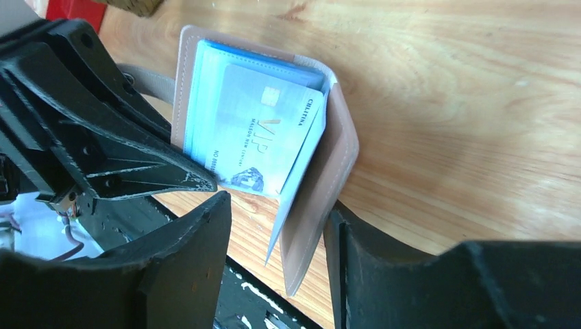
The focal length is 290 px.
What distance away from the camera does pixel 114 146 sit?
0.595ft

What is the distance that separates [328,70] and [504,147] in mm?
96

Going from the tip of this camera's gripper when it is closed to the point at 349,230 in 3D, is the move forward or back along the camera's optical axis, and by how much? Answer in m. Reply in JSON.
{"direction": "back", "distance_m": 0.057}

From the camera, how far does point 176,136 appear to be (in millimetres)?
181

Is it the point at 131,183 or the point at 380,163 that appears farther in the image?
the point at 131,183

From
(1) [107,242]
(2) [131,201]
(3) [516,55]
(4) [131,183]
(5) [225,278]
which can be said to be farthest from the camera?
(1) [107,242]

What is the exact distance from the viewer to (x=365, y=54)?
0.570 ft

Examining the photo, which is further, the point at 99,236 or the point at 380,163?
the point at 99,236

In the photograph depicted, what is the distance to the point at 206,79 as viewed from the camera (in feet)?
0.502

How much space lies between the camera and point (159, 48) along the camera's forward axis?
0.291 metres

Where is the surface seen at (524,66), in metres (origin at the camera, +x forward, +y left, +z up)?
(0.133, -0.108, 0.044)

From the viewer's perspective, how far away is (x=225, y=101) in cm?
16.1

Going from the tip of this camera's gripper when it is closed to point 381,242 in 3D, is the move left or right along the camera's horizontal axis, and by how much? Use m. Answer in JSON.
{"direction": "right", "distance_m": 0.032}

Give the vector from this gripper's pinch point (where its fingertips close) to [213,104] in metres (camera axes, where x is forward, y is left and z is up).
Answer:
(0.013, 0.035, 0.050)

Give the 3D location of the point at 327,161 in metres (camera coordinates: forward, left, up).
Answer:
(0.143, -0.019, 0.001)

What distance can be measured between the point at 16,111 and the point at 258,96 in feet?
0.386

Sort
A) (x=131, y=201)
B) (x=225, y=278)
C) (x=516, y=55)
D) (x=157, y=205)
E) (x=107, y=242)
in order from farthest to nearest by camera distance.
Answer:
(x=107, y=242)
(x=131, y=201)
(x=157, y=205)
(x=225, y=278)
(x=516, y=55)

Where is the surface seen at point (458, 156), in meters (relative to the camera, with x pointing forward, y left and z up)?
(0.151, -0.088, 0.003)

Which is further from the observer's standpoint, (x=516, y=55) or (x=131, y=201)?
(x=131, y=201)

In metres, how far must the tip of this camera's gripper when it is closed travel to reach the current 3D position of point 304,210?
0.020

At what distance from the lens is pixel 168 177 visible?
0.646ft

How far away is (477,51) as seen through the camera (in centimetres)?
14.2

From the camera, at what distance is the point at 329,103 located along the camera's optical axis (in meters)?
0.156

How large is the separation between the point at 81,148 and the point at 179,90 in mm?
71

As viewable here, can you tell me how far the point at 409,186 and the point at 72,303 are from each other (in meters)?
0.159

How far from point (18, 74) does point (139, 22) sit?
0.689 ft

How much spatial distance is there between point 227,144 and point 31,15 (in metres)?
0.119
